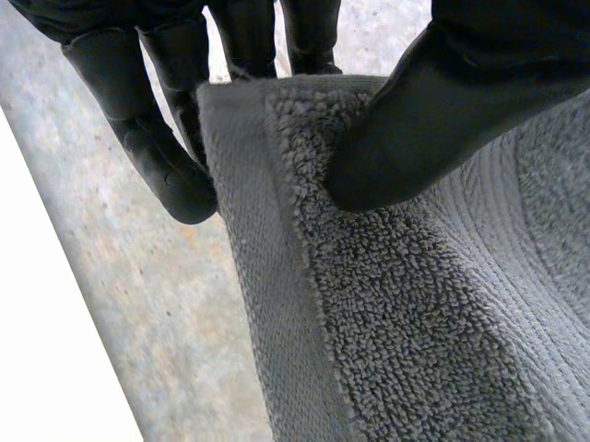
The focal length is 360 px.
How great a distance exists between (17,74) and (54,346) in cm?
61.5

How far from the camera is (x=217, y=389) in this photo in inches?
24.72

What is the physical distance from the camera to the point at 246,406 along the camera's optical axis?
2.044 feet

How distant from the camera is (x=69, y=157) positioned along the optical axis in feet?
2.373

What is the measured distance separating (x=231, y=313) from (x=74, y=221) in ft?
1.162

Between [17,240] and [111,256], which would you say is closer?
[17,240]

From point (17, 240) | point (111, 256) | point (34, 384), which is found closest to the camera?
point (34, 384)

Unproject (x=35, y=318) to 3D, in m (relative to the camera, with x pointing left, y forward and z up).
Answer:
(0.368, 0.507, -0.133)

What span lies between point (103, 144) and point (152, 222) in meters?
0.201

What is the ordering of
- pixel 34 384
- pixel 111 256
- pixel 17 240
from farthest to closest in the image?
1. pixel 111 256
2. pixel 17 240
3. pixel 34 384

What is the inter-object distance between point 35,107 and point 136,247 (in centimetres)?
38.5

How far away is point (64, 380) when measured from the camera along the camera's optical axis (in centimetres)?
49.7

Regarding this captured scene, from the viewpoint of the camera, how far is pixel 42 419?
42.7 cm

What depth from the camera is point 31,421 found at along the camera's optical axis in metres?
0.413

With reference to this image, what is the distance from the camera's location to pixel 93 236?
2.247 feet

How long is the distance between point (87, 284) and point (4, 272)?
171 millimetres

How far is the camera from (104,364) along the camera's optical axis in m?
0.604

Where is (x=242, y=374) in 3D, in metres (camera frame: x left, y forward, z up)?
(0.093, 0.635, -0.265)

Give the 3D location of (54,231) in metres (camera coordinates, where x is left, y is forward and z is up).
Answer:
(0.455, 0.678, -0.014)

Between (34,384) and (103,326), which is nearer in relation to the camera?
(34,384)

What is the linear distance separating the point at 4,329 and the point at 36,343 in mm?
50

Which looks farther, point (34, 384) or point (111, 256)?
point (111, 256)

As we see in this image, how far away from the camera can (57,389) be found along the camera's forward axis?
0.476 m
